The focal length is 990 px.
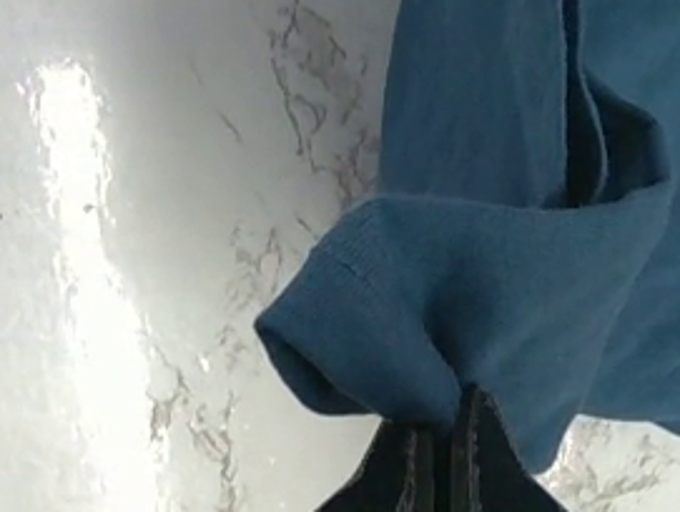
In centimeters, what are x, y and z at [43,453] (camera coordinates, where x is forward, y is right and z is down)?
(24.4, -7.0, 4.8)

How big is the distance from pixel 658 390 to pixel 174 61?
0.484 feet

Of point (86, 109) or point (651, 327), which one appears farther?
point (651, 327)

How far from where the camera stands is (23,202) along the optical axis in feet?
0.747

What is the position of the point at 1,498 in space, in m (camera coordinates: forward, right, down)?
(0.246, -0.081, 0.059)

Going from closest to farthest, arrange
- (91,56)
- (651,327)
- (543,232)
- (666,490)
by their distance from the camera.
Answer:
(543,232) → (91,56) → (651,327) → (666,490)

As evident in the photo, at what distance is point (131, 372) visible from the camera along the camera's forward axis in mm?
242

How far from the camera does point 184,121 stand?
0.228 metres

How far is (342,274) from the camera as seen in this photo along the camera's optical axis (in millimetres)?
133

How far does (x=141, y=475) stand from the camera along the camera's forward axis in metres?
0.250

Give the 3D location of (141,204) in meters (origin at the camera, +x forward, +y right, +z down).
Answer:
(0.232, -0.044, -0.012)

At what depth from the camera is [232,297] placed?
241 millimetres

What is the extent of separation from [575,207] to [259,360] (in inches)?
4.66

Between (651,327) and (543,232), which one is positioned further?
(651,327)

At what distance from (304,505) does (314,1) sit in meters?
0.127

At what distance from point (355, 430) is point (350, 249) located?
0.424 feet

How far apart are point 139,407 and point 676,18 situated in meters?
0.162

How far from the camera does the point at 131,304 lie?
23.7cm

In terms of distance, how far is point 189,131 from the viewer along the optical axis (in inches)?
9.00

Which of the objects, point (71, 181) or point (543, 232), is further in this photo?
point (71, 181)

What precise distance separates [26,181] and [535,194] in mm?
124

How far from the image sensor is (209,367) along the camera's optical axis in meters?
0.244

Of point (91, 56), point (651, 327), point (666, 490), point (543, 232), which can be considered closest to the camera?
point (543, 232)
